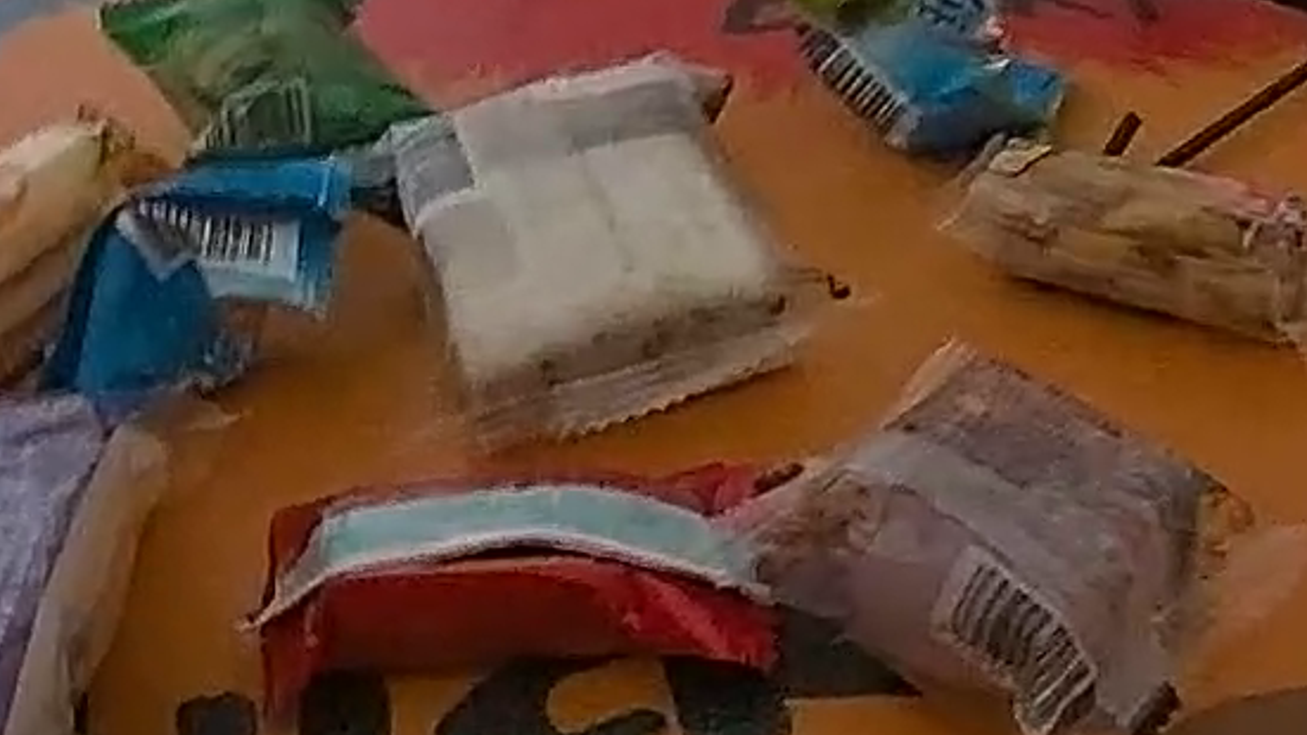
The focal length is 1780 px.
red packet visible?
Yes
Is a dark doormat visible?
No
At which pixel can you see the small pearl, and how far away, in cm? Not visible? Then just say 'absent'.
absent
Point to a white cake pack. Not visible? Then just say 'absent'.
(589, 233)
